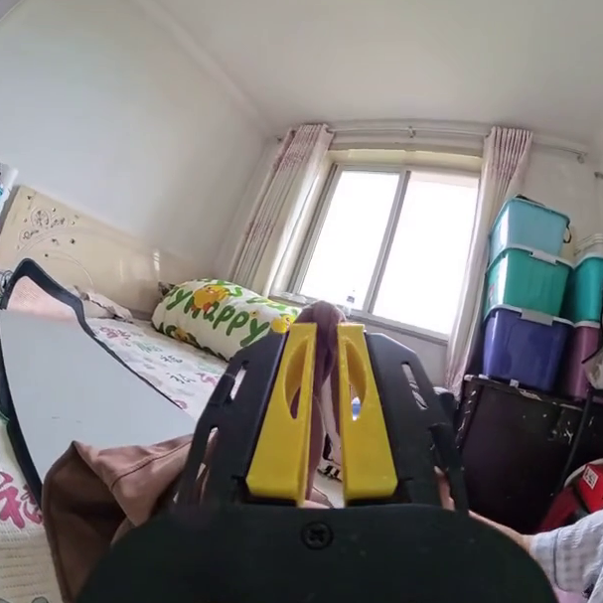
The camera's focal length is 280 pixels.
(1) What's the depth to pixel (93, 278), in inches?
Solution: It's roughly 77.0 inches from the lens.
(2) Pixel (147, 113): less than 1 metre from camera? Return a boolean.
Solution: false
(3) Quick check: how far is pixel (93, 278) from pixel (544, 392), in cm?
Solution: 310.7 centimetres or so.
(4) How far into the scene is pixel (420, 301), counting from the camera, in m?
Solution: Close to 2.258 metres.
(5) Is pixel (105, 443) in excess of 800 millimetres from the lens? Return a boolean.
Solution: false
